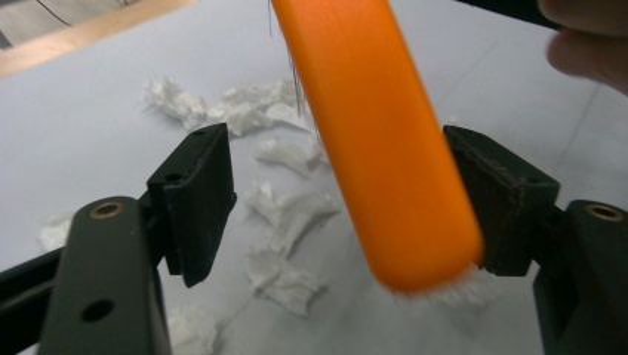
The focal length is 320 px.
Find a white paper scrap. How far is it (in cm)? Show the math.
Location: (282, 283)
Edges: (248, 264), (311, 298)
Apparent size = √((311 − 248)² + (298 − 264)²) = 72 px
Real size ≈ 3.7 cm
Depth = focal length × real size ÷ apparent size = 320 × 3.7 ÷ 72 = 16.4 cm
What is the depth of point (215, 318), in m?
0.154
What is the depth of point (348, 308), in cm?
15.8
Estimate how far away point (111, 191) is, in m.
0.201
